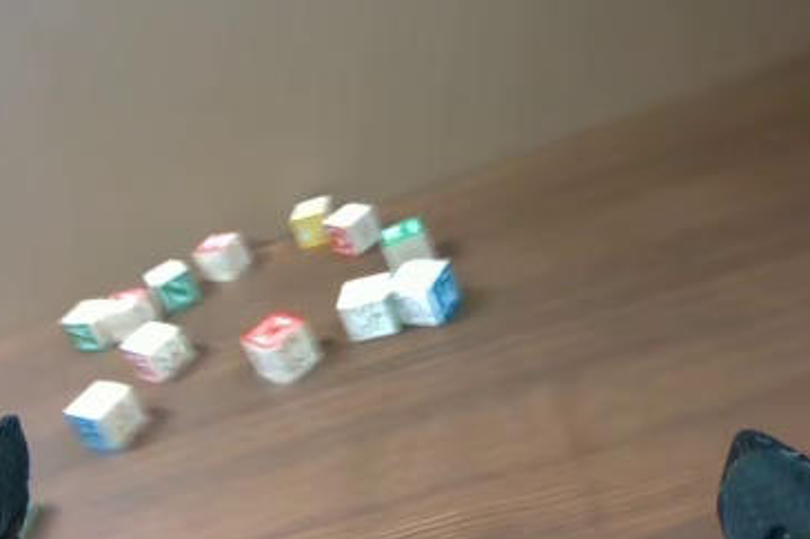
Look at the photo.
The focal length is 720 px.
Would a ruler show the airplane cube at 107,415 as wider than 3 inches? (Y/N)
N
